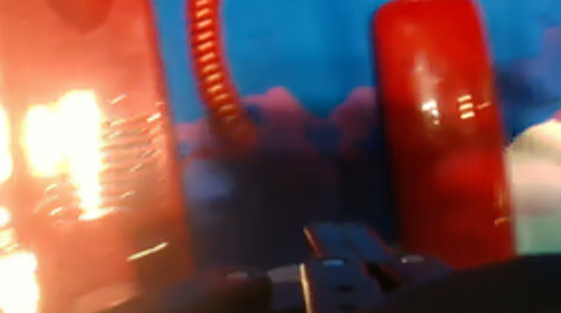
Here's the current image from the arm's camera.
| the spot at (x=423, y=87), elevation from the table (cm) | 3 |
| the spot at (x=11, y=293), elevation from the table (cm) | 5 |
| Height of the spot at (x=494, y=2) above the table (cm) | 0 |
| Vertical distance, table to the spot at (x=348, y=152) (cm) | 0 |
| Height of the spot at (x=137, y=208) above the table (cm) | 4 |
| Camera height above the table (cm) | 40 |
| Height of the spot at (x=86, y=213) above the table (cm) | 4 |
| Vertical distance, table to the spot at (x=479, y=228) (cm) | 3 |
